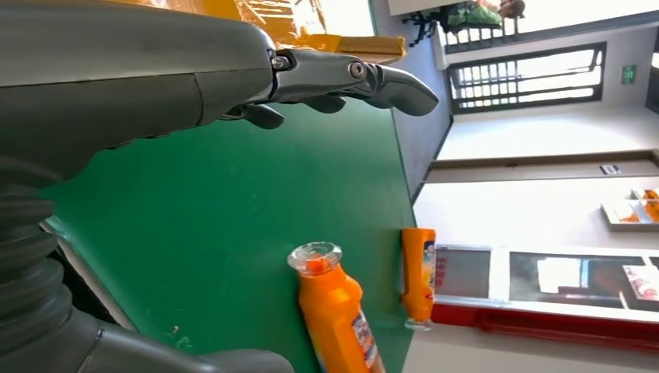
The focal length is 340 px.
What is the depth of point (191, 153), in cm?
30.2
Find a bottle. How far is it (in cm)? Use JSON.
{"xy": [417, 237], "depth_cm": 66.6}
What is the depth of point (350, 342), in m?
0.393
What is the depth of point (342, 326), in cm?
38.7
